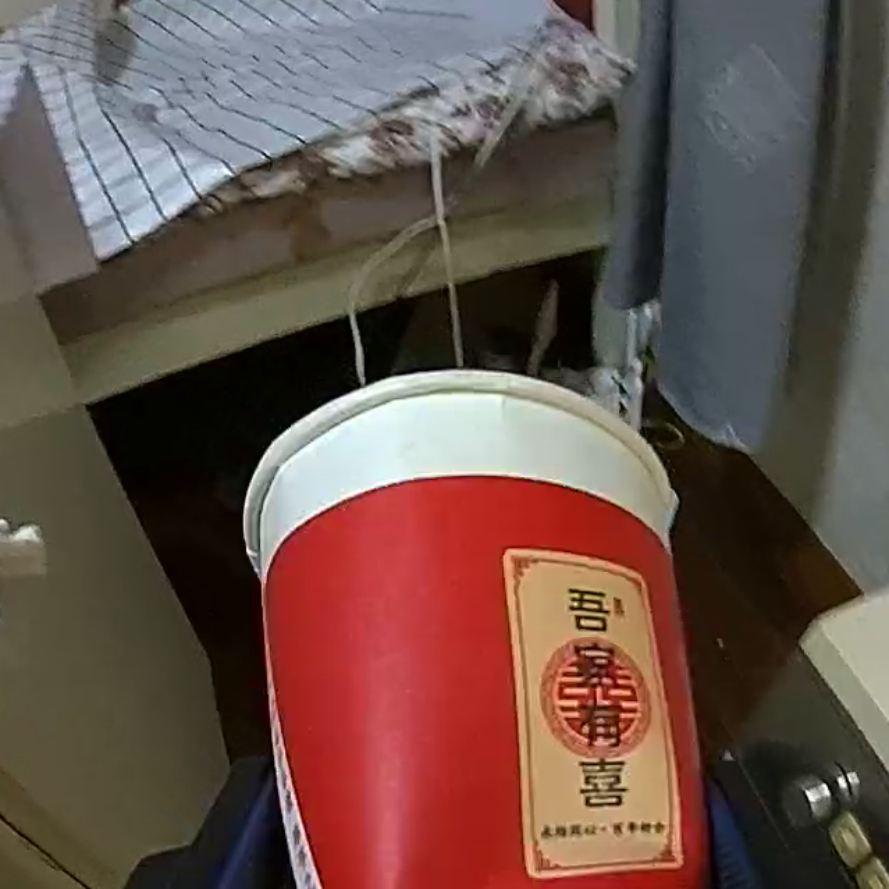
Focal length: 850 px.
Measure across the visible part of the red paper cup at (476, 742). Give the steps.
Physical span ≈ 5.2 cm
Edge pixels: (273, 763), (694, 721)
Apparent span = sqrt((694 - 273)^2 + (763 - 721)^2) = 423 px
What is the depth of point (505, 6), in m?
1.027
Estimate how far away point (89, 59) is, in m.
1.117
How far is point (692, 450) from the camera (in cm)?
120.7
